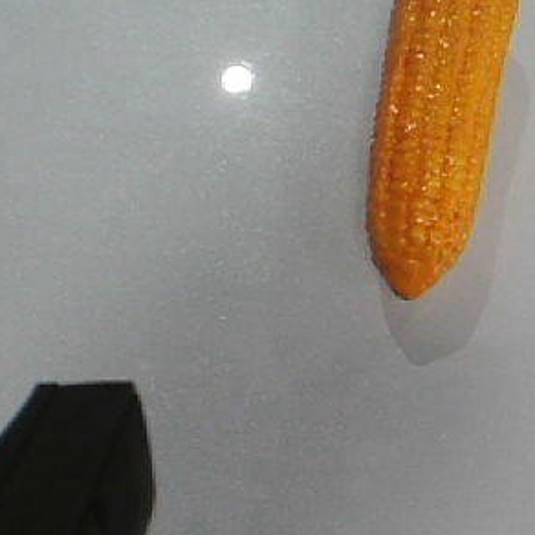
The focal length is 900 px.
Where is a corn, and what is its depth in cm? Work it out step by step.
Pixel: (457, 0)
Endpoints: (378, 108), (490, 131)
Size in the image = sqrt((490 - 378)**2 + (131 - 108)**2) = 114 px
Actual size ~ 4.0 cm
Distance from the camera = focal length * actual size / size in the image = 900 * 4.0 / 114 = 31.6 cm
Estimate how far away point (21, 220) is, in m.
0.338
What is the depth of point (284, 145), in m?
0.352
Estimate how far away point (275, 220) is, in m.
0.339
